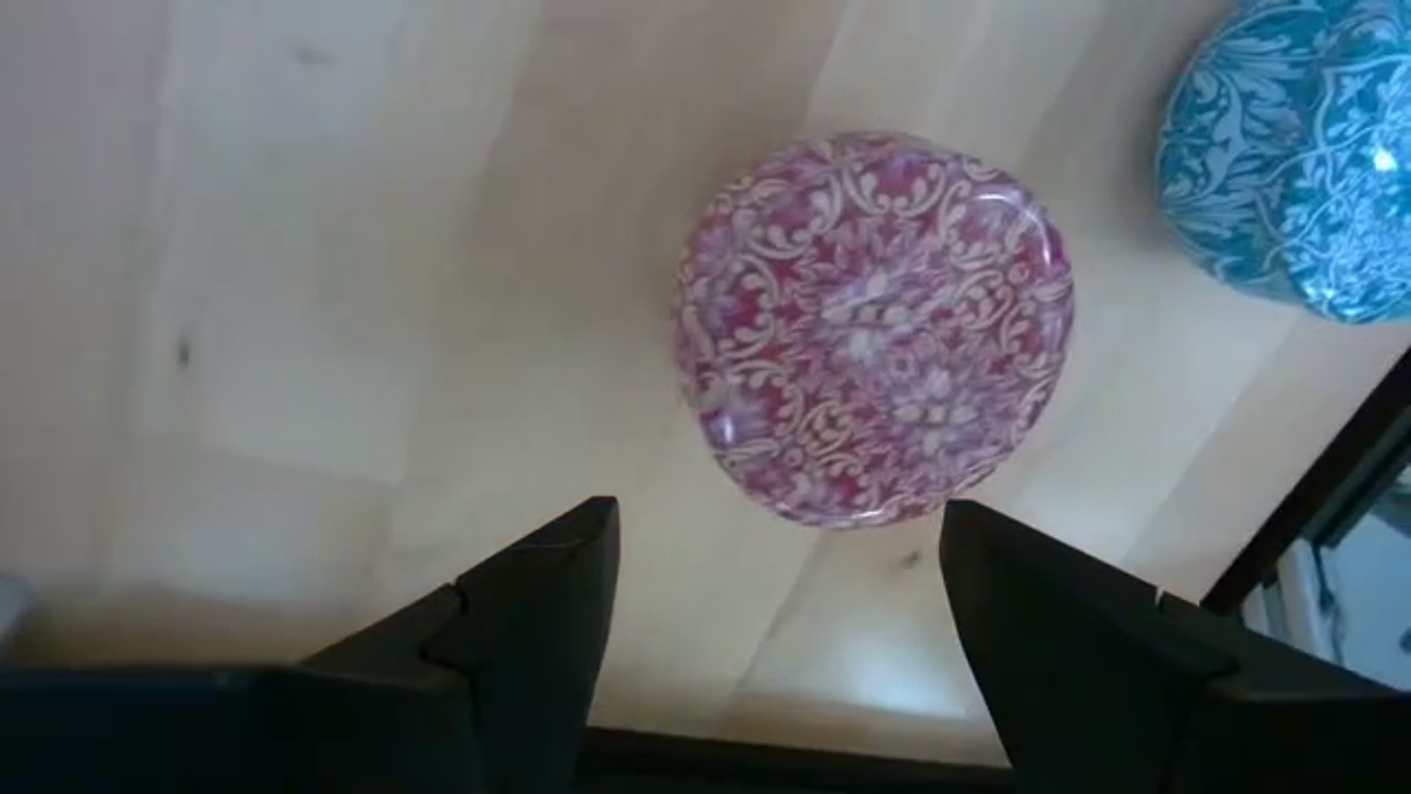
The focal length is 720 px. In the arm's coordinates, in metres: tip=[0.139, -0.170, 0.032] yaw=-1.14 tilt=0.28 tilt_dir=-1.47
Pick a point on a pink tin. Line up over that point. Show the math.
Pink tin: at (876, 327)
Where the gripper would land: (772, 518)
Gap right in the picture: about 0.015 m
Gap up in the picture: about 0.030 m
Picture right, in the arm's axes = (cos(yaw), sin(yaw)) = (cos(-1.14), sin(-1.14)) = (0.418, -0.909)
Picture up, in the arm's axes = (-sin(yaw), cos(yaw)) = (0.909, 0.418)
Move = gap right * picture right + gap up * picture up = 0.015 * (0.418, -0.909) + 0.030 * (0.909, 0.418) = (0.034, -0.001) m
New position = tip + move = (0.139, -0.170) + (0.034, -0.001) = (0.173, -0.171) m
Length of the move = sqrt(0.034^2 + (-0.001)^2) = 0.034 m
Lined up to begin with (within 0.02 m)? 0.034 >= 0.02, so no
